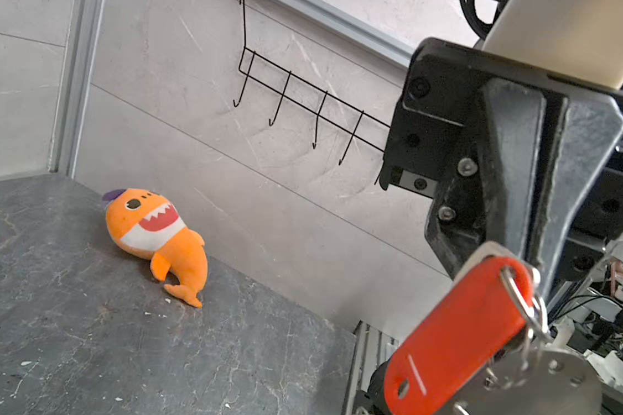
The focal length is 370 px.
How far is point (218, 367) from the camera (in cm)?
52.8
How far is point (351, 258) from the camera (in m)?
0.78
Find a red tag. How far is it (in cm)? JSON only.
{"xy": [457, 338], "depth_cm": 9.3}
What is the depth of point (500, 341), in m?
0.09
